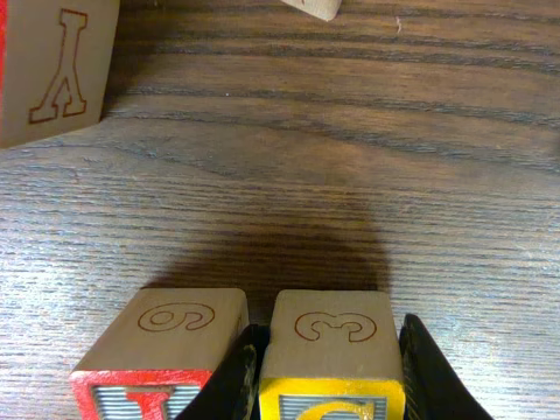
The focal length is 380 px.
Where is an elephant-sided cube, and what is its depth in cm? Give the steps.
Position in the image: (333, 362)
Endpoints: (265, 355), (399, 355)
Size in pixels = 399 - 265 = 134 px
Actual size ~ 2.8 cm
Depth = focal length * actual size / size in pixels = 380 * 2.8 / 134 = 7.9 cm
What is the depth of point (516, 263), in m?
0.101
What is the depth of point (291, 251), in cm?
10.0
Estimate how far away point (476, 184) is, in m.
0.093
